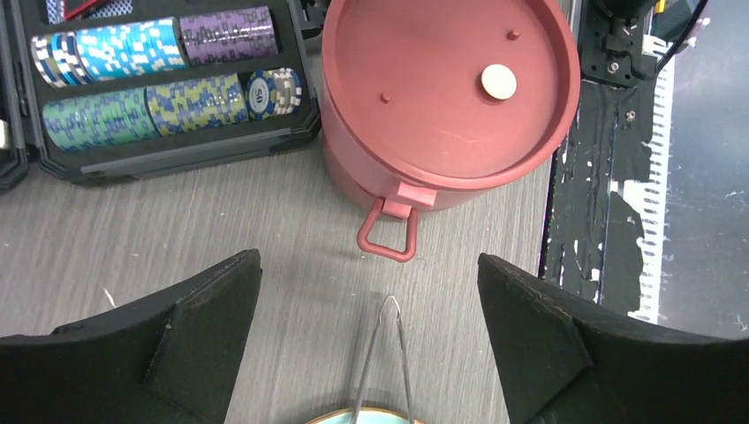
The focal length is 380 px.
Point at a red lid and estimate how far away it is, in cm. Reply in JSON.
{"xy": [409, 50], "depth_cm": 21.0}
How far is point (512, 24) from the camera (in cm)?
22.2
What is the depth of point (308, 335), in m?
0.336
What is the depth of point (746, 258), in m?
0.405
